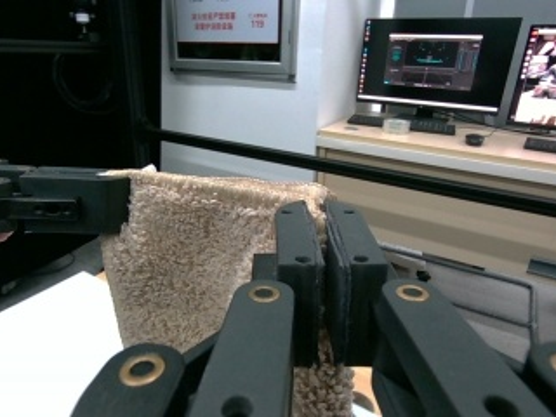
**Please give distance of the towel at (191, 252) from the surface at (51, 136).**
~156.1 cm

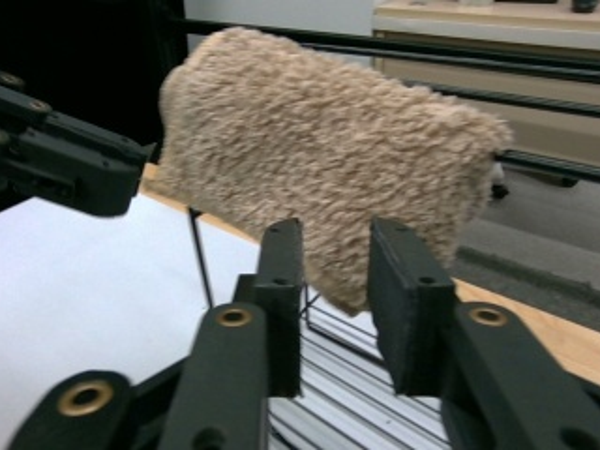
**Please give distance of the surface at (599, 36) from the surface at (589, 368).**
~97.9 cm

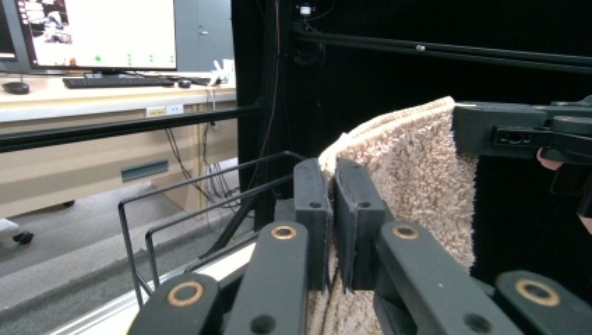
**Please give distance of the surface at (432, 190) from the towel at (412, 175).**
~1.5 cm

